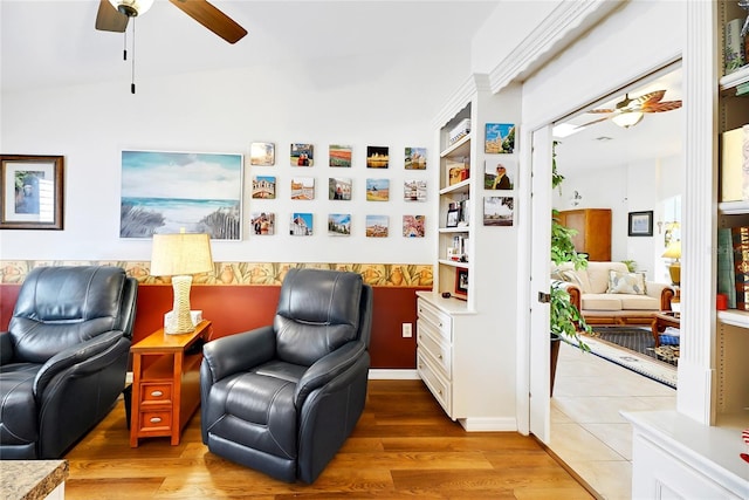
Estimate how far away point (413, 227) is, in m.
3.314
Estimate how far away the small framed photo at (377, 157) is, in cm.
326.8
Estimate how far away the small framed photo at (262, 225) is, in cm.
320.5
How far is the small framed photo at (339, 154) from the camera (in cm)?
325.0
